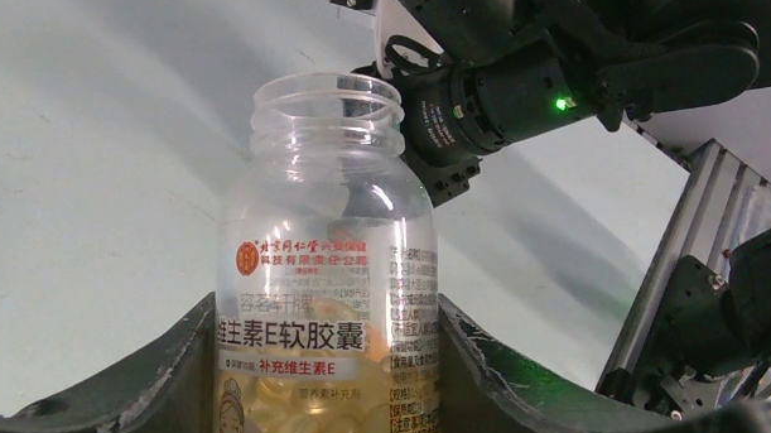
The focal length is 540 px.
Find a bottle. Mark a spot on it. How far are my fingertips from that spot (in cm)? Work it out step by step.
Where the fingertips would meet: at (333, 309), depth ≈ 14.9 cm
Bottle: at (332, 251), depth ≈ 10.5 cm
Forward = object depth - fingertip depth = 10.5 - 14.9 = -4.4 cm
Right of the fingertips ≈ 0.0 cm
Down from the fingertips ≈ -1.7 cm
Straight-line distance = sqrt(forward^2 + right^2 + down^2) = sqrt((-4.4)^2 + 0.0^2 + (-1.7)^2) = 4.7 cm
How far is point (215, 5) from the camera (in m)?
0.53
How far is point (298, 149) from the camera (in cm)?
11.5
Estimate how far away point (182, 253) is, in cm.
39.4
